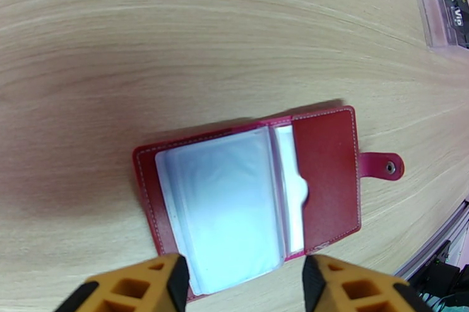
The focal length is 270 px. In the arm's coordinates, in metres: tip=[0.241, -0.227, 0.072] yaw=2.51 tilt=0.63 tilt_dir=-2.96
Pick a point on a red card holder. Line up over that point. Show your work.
Red card holder: pixel (332, 165)
Going straight down, the gripper lands at: (200, 221)
Gap right in the image: about 0.096 m
Gap up in the image: about 0.024 m
Image right, in the arm's axes = (cos(yaw), sin(yaw)) = (cos(2.51), sin(2.51)) = (-0.807, 0.590)
Image up, in the arm's axes = (-sin(yaw), cos(yaw)) = (-0.590, -0.807)
Move = gap right * image right + gap up * image up = 0.096 * (-0.807, 0.590) + 0.024 * (-0.590, -0.807) = (-0.092, 0.037) m
Target = tip + move = (0.241, -0.227) + (-0.092, 0.037) = (0.149, -0.190) m
Distance to move = sqrt((-0.092)^2 + 0.037^2) = 0.099 m
Lined up already (within 0.02 m)? 0.099 >= 0.02, so no
